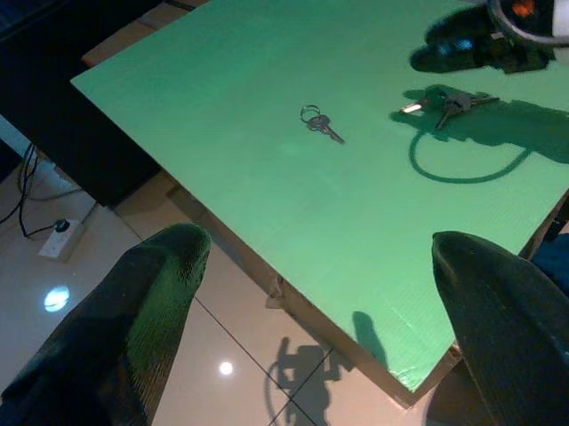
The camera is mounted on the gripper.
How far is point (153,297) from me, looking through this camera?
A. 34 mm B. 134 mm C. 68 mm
C. 68 mm

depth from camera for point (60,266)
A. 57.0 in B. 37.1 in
B. 37.1 in

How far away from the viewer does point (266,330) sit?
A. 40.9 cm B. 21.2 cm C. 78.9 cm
C. 78.9 cm

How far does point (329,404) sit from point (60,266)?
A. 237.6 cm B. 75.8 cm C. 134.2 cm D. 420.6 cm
B. 75.8 cm

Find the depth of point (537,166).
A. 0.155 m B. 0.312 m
B. 0.312 m

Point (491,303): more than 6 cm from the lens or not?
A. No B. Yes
B. Yes

